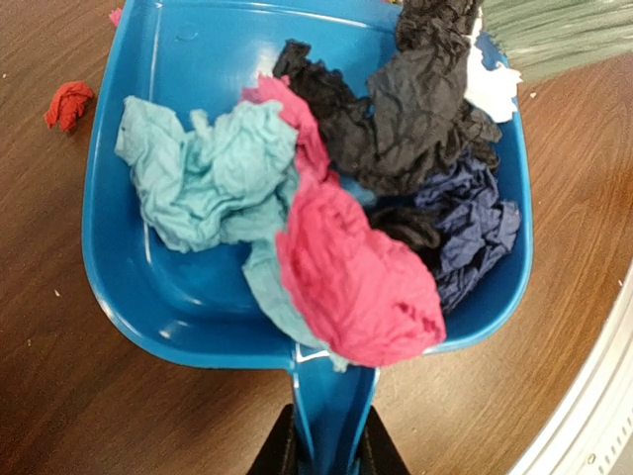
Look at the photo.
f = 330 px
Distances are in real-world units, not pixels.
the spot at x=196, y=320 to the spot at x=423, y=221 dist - 62 mm
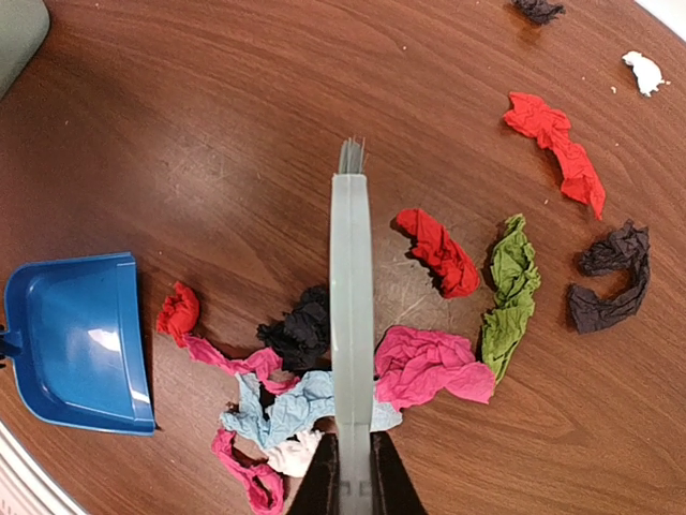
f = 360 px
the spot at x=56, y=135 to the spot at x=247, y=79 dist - 192 mm
